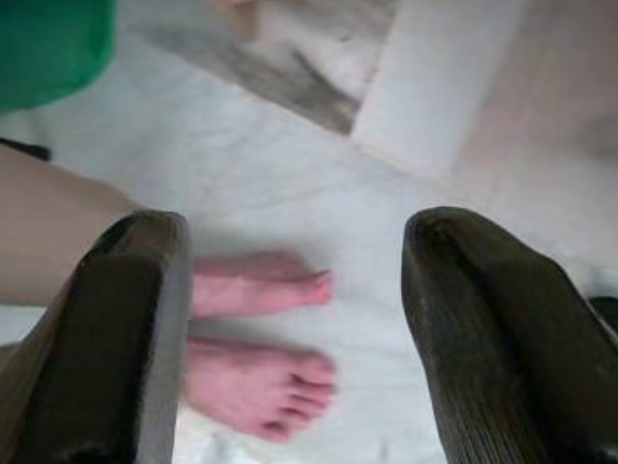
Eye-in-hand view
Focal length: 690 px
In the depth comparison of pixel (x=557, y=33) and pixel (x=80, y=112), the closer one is pixel (x=557, y=33).
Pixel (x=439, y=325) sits 0.089m from the camera.
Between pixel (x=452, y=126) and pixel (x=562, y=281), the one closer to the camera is pixel (x=562, y=281).
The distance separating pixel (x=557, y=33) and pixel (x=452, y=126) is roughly 0.130m.
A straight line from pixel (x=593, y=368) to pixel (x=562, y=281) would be 0.013m long.
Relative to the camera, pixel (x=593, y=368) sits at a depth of 0.066m.
